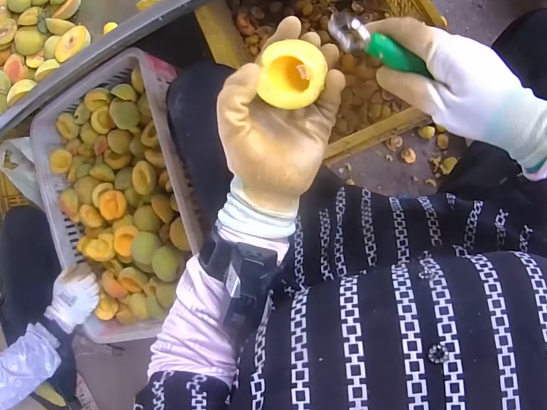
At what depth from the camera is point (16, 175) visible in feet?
2.504

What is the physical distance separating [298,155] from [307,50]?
8.6 centimetres

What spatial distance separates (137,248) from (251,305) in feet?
1.558

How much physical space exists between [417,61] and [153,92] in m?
0.490

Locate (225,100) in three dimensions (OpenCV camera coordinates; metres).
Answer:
(-0.036, -0.078, 0.266)

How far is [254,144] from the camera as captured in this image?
0.276m

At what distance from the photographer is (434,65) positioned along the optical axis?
22.3cm

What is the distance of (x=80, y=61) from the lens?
445 millimetres

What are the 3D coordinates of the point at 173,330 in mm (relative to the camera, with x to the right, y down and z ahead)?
(-89, 110, 301)

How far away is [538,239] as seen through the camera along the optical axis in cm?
30.9

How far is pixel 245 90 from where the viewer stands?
0.876 ft

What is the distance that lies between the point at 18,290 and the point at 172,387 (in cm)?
63.0

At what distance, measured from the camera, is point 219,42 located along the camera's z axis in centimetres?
57.8

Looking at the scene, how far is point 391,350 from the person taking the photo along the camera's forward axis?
188mm

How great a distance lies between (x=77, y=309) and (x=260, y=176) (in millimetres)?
608

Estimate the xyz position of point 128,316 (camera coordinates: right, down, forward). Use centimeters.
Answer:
(-32.1, 24.3, 73.6)

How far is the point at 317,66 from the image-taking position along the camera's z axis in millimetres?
270

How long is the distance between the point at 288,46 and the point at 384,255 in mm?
193
